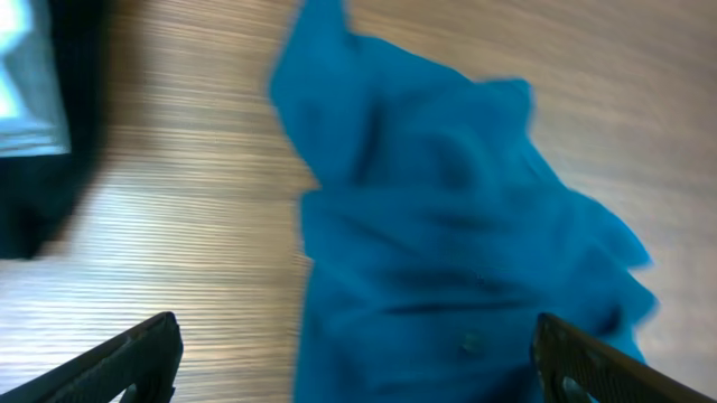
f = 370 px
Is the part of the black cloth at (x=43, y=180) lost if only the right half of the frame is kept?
Yes
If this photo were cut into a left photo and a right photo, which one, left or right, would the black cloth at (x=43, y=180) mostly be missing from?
Right
